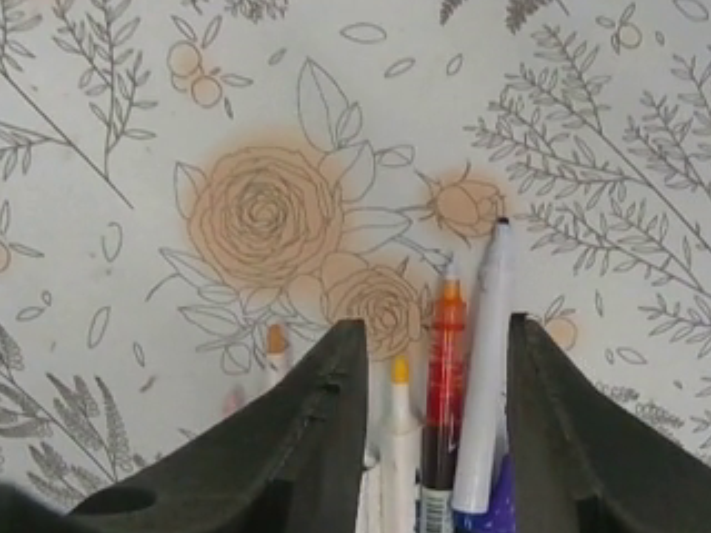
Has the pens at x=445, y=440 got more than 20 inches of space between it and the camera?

nope

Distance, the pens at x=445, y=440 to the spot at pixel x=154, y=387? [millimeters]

around 84 millimeters

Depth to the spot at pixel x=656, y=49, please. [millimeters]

around 232 millimeters

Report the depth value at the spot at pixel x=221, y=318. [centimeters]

around 25.2 centimeters

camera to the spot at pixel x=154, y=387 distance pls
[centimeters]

around 25.7 centimeters

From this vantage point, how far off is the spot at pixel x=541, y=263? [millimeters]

around 243 millimeters

